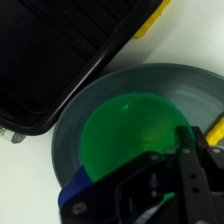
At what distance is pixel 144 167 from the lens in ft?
0.36

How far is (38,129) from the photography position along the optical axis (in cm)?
27.0

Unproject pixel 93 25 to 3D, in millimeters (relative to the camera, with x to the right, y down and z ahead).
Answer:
(-18, -84, 227)

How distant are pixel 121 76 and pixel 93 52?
0.141ft

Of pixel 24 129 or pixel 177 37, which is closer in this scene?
pixel 177 37

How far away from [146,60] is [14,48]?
143 millimetres

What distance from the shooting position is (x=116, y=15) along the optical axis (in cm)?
21.7

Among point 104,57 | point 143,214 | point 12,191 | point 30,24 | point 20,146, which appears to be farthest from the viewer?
point 12,191

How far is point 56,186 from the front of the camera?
351 mm

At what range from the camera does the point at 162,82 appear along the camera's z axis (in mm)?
230

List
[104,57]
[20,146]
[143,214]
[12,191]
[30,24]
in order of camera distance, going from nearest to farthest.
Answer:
[143,214] → [104,57] → [30,24] → [20,146] → [12,191]

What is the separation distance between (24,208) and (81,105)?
0.794 feet

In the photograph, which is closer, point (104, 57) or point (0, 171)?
point (104, 57)

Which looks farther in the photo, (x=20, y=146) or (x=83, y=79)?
(x=20, y=146)

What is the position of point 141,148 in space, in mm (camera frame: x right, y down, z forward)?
(25, 31, 190)

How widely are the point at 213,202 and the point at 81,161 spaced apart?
23.3cm

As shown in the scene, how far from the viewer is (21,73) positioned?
27.4 centimetres

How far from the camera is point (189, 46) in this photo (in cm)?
21.3

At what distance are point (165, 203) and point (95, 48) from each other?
18.3cm

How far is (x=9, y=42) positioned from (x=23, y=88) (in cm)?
5.2

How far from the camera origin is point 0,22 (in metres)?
0.25

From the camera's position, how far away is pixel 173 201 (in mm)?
90

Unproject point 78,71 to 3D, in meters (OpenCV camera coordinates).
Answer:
(-0.036, -0.044, 0.255)
